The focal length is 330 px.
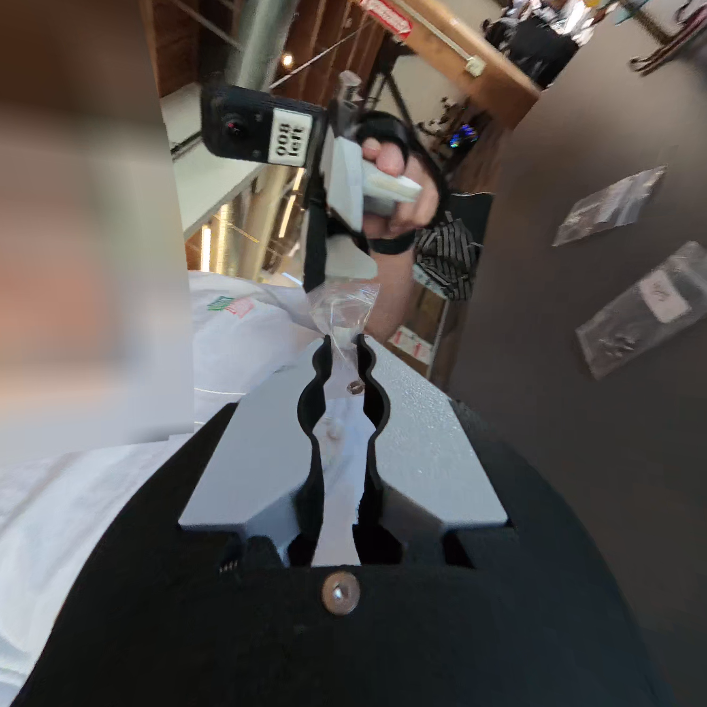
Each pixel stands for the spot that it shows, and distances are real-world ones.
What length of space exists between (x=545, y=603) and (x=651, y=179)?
0.846ft

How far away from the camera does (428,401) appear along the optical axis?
0.10m

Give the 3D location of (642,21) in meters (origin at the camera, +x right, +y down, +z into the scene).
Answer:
(0.221, -0.253, 0.264)

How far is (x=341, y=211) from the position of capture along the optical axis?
0.17 m

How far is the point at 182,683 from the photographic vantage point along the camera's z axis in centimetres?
4.0

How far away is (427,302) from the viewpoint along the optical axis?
11.666 ft

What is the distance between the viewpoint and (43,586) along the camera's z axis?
164mm

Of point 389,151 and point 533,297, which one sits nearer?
point 389,151

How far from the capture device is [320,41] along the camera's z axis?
512.0 centimetres

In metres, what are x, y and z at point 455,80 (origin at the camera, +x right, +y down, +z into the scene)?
(0.880, -2.358, 2.944)

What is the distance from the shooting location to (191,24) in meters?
2.99

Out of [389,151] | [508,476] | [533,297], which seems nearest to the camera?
[508,476]

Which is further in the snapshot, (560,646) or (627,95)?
(627,95)

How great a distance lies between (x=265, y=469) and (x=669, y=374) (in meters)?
0.16

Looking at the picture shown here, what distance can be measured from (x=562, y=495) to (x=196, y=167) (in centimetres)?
362.3

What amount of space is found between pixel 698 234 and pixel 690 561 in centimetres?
14.3

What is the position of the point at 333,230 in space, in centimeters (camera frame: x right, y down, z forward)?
(-1.5, -9.3, 25.2)

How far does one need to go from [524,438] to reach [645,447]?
59 millimetres

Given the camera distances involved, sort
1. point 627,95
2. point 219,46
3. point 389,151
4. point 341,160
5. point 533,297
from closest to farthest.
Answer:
point 341,160 → point 389,151 → point 533,297 → point 627,95 → point 219,46

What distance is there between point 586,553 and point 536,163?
1.512 feet

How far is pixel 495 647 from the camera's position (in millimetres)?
43

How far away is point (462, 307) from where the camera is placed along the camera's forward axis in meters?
3.27
